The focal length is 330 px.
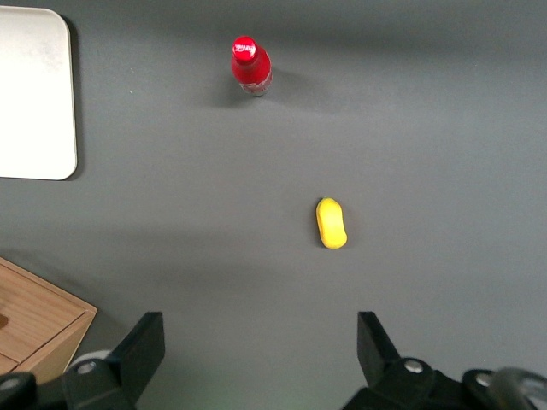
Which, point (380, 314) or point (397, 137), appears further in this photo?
point (380, 314)

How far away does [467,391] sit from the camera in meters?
0.088

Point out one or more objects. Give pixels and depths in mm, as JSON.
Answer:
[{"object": "yellow lemon", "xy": [331, 223], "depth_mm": 530}]

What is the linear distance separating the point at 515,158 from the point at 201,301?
60.8 centimetres

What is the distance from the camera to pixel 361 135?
0.551m

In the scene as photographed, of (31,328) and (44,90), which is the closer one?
(31,328)

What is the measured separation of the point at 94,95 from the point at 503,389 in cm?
62.3

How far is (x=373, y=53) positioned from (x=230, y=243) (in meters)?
0.398

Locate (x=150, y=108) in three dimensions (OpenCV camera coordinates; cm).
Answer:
(-20.9, -16.1, 54.2)

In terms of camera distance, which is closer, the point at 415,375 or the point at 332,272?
the point at 415,375

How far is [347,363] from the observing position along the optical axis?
62.7cm

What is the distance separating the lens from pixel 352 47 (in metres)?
0.527

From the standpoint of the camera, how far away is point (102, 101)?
0.540 m

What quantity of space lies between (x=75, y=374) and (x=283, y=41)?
0.535 meters

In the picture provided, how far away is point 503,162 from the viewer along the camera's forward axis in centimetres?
56.1

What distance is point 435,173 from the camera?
56.4cm

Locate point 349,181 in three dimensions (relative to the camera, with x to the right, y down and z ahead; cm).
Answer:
(12.4, -4.1, 56.5)

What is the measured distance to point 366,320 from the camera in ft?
0.416
